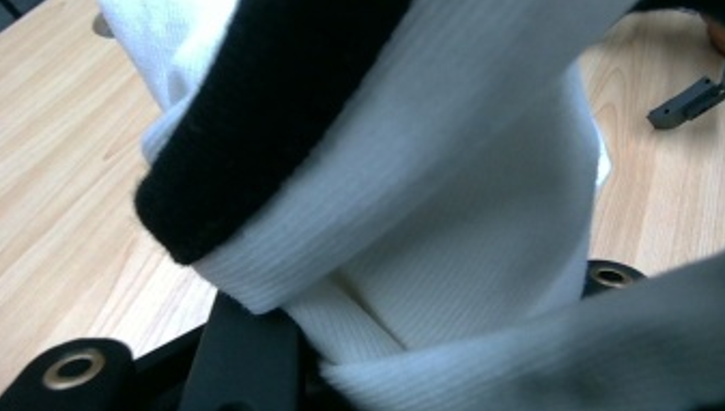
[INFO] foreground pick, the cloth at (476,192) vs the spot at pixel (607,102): the cloth at (476,192)
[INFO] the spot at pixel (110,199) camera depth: 30.4 cm
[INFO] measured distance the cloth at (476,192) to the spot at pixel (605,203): 26.0 cm
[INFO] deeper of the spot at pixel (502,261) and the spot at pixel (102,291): the spot at pixel (102,291)
